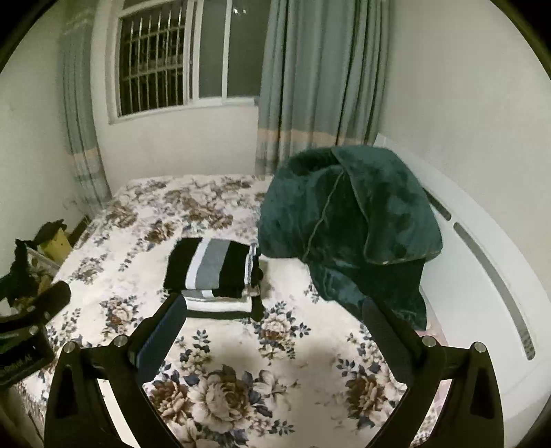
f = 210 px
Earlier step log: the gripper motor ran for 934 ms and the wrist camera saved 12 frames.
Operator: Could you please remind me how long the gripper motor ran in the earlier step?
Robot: 934 ms
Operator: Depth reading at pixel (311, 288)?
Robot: 74.5 centimetres
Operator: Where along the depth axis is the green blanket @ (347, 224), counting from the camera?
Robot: 79.0 centimetres
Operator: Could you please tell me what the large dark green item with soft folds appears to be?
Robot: It appears to be a bunched-up blanket or similar piece of fabric.
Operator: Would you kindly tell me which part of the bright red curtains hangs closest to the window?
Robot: The curtains are grey-blue, not bright red.
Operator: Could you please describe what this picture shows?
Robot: A gripper's dark fingers reach over a bed with a floral cover, where folded fabric and a dark green bundle lie near a curtained window.
